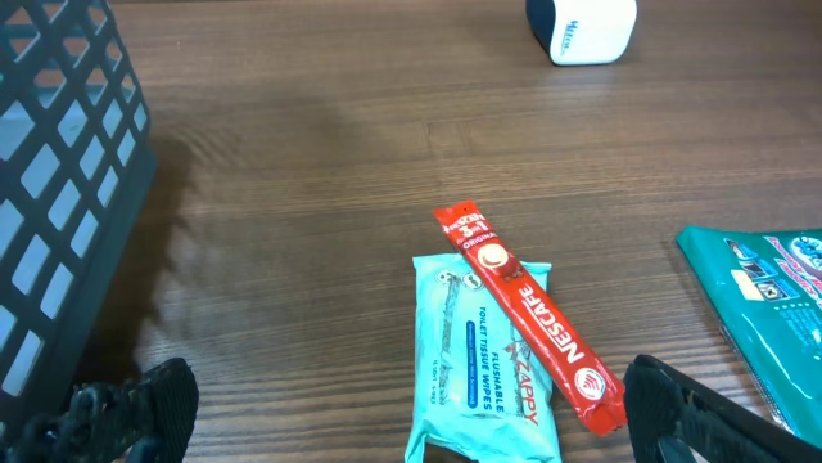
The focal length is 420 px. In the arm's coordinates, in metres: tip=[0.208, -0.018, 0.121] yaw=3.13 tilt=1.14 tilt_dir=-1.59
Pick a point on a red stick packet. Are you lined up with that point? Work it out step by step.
Red stick packet: at (592, 387)
Going straight down, the gripper lands: below the picture
Error right in the picture: about 0.091 m
Error up in the picture: about 0.034 m
Picture right, in the arm's axes = (cos(yaw), sin(yaw)) = (cos(3.13), sin(3.13)) = (-1.000, 0.012)
Picture up, in the arm's axes = (-sin(yaw), cos(yaw)) = (-0.012, -1.000)
Move = error right * picture right + error up * picture up = 0.091 * (-1.000, 0.012) + 0.034 * (-0.012, -1.000) = (-0.091, -0.033) m
Goal = tip + move = (0.208, -0.018) + (-0.091, -0.033) = (0.117, -0.051) m
Distance to move = sqrt((-0.091)^2 + (-0.033)^2) = 0.097 m
Lined up (within 0.02 m)? 0.097 >= 0.02, so no
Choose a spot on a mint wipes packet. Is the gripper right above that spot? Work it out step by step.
Mint wipes packet: at (483, 417)
Going straight down, the gripper lands: below the picture
Error right in the picture: about 0.037 m
Error up in the picture: about 0.020 m
Picture right, in the arm's axes = (cos(yaw), sin(yaw)) = (cos(3.13), sin(3.13)) = (-1.000, 0.012)
Picture up, in the arm's axes = (-sin(yaw), cos(yaw)) = (-0.012, -1.000)
Move = error right * picture right + error up * picture up = 0.037 * (-1.000, 0.012) + 0.020 * (-0.012, -1.000) = (-0.037, -0.020) m
Goal = tip + move = (0.208, -0.018) + (-0.037, -0.020) = (0.171, -0.038) m
Distance to move = sqrt((-0.037)^2 + (-0.020)^2) = 0.042 m
Lined up (within 0.02 m)? 0.042 >= 0.02, so no
